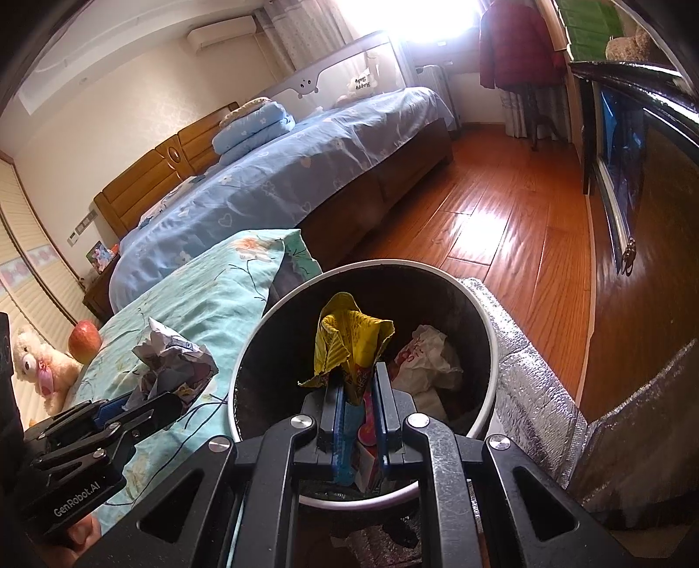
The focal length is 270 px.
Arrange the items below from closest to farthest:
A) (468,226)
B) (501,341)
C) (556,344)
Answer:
(501,341) < (556,344) < (468,226)

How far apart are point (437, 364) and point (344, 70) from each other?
2061mm

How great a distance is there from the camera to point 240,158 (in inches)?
56.26

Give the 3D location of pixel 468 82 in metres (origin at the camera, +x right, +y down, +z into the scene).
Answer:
(0.927, -1.785, 1.523)

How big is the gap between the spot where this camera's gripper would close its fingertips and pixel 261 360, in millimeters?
128

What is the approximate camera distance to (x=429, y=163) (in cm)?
126.9

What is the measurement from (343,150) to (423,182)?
69.0 cm

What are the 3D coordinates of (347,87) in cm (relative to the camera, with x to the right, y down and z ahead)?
(-5.6, -154.7, 150.6)

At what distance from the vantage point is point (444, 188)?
123.6 centimetres

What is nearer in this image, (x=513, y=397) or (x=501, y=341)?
(x=513, y=397)

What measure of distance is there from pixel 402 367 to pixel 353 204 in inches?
32.09

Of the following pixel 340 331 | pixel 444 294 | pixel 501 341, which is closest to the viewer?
pixel 340 331

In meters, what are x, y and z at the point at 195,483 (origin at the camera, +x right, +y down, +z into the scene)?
(-0.043, 0.049, 0.050)

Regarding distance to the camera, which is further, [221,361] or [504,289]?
[504,289]

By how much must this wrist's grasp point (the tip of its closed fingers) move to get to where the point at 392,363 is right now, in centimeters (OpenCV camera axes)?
(4.0, 3.3, 15.7)

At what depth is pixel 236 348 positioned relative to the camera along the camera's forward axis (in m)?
0.239

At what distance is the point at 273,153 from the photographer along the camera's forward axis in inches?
27.61

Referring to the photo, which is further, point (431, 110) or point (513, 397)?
point (431, 110)

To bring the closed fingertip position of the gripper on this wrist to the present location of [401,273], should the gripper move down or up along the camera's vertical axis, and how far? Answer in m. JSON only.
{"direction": "up", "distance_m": 0.059}

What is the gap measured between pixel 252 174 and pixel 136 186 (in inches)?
81.58

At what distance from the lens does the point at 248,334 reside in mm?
263

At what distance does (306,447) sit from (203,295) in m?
0.272

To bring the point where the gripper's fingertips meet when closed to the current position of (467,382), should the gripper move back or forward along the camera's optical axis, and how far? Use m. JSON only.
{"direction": "forward", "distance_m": 0.074}

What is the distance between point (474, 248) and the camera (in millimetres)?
873

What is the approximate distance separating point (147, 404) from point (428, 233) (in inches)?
41.02

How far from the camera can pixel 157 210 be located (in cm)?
162.5

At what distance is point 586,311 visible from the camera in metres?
0.541
